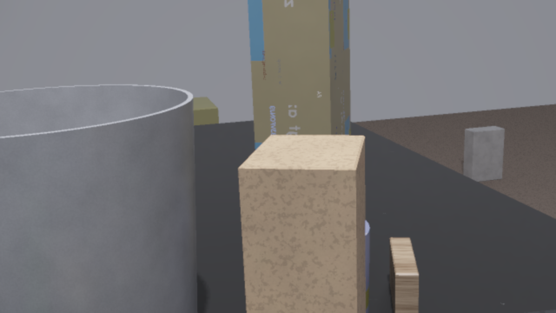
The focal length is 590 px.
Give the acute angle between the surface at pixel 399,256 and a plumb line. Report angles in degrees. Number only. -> 90
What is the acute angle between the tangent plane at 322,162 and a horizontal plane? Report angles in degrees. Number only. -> 0
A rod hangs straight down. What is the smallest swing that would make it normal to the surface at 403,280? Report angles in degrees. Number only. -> 90
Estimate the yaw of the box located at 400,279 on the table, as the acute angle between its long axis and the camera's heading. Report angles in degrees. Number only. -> 8
